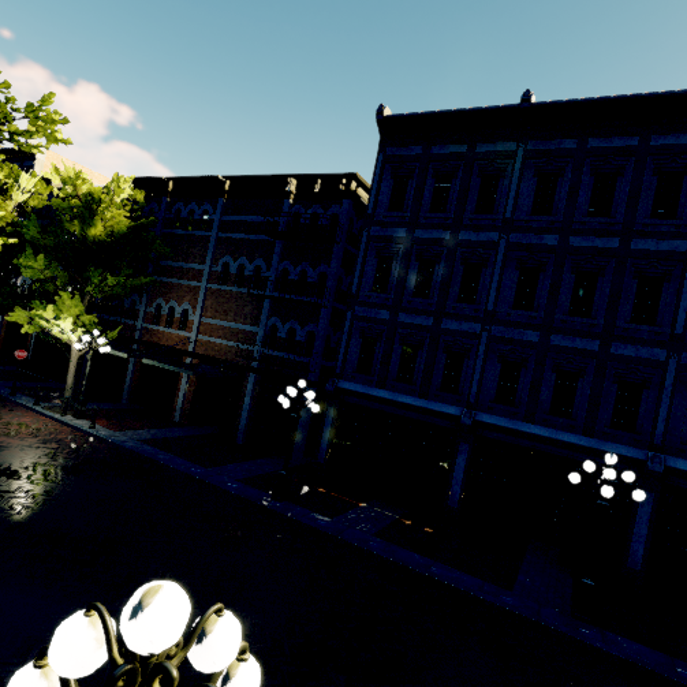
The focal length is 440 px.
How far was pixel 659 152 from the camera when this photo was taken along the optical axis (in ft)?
39.5

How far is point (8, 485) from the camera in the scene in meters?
11.3

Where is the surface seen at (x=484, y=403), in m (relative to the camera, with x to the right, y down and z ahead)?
(4.47, 1.90, 13.62)

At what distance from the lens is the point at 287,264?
19214 millimetres

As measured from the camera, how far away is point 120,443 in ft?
52.4

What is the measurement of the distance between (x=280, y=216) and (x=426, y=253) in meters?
6.43

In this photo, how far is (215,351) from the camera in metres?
20.7

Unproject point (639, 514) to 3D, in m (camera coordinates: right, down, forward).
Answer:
(7.96, 4.58, 11.29)

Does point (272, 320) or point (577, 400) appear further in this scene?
point (272, 320)

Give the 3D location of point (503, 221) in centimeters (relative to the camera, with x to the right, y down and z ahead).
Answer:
(514, -389, 1388)

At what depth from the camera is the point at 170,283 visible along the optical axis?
22.7 meters

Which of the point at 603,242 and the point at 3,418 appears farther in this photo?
the point at 3,418

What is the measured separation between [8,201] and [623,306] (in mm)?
28662

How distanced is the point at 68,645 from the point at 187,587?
7.47 m

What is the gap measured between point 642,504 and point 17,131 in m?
16.3

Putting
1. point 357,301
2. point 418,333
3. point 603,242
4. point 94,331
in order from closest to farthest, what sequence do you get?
point 603,242
point 418,333
point 357,301
point 94,331

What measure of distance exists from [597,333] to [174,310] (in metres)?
19.0

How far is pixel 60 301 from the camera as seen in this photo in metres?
18.2

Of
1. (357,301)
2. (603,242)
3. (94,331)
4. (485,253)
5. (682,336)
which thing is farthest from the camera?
(94,331)

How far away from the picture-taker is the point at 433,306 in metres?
14.9

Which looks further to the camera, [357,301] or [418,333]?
[357,301]

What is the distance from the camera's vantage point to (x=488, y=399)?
44.8ft

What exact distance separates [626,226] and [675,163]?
208 centimetres
